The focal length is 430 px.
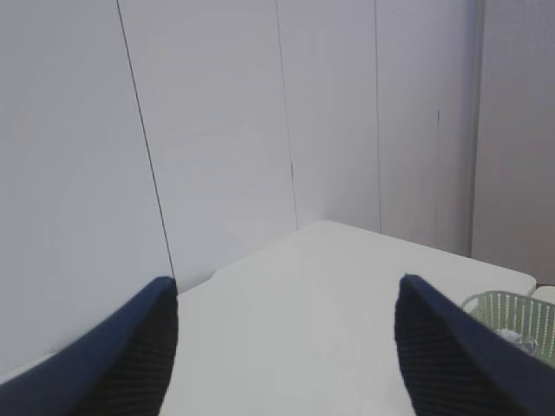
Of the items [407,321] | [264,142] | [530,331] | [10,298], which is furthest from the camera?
[264,142]

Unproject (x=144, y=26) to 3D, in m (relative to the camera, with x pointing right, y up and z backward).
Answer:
(-0.269, 0.338, -0.864)

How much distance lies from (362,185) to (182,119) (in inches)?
27.12

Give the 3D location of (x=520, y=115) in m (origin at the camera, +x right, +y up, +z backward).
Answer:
(0.967, 0.314, -1.717)

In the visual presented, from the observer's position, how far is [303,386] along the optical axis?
67.6 cm

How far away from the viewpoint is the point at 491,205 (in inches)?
74.97

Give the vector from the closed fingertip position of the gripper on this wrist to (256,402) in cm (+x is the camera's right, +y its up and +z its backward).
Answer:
(-3.6, -28.7, -53.6)

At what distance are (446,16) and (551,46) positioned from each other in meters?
0.418

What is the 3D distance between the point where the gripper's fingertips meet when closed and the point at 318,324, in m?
0.739

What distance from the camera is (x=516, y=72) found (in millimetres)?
1665

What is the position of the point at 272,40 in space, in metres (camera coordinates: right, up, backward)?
(-0.014, 0.385, -1.070)

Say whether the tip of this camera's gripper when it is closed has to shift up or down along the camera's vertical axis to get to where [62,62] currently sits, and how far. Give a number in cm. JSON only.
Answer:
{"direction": "up", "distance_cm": 26.8}

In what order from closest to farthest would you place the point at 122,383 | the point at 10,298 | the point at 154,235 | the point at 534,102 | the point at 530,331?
the point at 122,383, the point at 530,331, the point at 10,298, the point at 154,235, the point at 534,102

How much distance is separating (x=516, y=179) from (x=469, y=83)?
45.8 cm

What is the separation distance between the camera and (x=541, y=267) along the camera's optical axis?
187.9 centimetres

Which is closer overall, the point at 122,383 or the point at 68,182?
the point at 122,383

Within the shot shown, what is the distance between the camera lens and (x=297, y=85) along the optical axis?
1152 mm

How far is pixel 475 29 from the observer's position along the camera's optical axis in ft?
5.491

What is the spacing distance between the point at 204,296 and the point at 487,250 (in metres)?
1.525

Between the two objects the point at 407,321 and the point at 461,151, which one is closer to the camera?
the point at 407,321

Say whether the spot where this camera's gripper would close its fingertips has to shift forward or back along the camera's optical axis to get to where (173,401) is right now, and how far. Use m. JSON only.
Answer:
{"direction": "forward", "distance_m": 0.558}

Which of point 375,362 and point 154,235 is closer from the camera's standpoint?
point 375,362

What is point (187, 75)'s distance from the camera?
945mm

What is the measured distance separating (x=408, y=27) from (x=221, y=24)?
718mm

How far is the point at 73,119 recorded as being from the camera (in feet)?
2.639

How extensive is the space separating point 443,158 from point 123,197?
128.7 centimetres

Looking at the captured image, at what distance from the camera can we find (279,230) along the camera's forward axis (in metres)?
1.215
